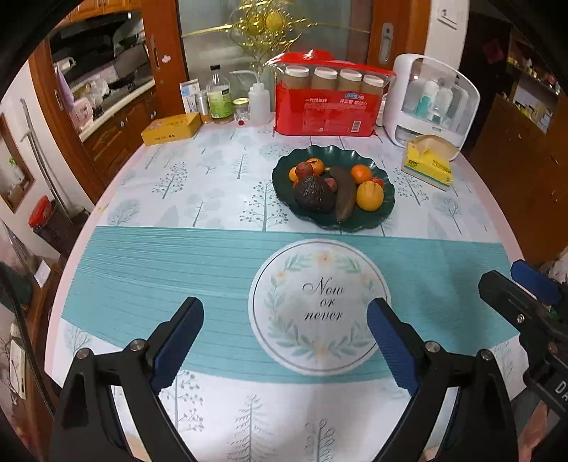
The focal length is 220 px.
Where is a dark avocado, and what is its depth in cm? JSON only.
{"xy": [312, 193], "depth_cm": 33.8}
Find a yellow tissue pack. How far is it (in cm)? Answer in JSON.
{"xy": [429, 167], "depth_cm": 41.3}
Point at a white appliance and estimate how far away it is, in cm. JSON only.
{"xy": [421, 92], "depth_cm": 44.6}
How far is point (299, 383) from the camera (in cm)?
22.7
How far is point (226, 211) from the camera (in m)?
0.384
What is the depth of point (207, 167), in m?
0.464
